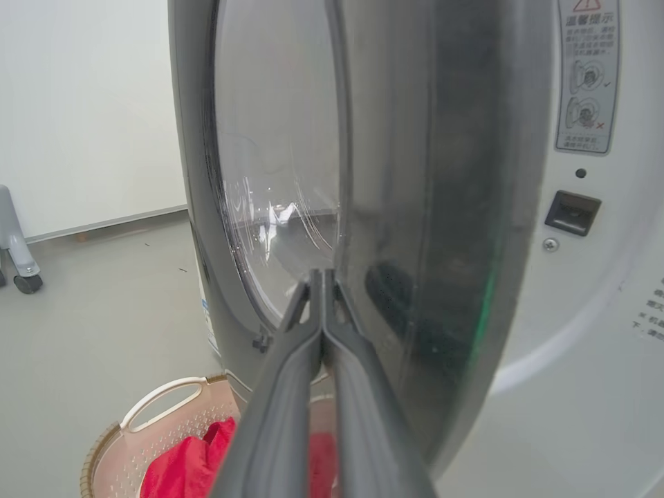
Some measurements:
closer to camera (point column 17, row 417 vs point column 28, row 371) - Point column 17, row 417.
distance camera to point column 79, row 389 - 550 millimetres.
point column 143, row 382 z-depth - 582 millimetres.
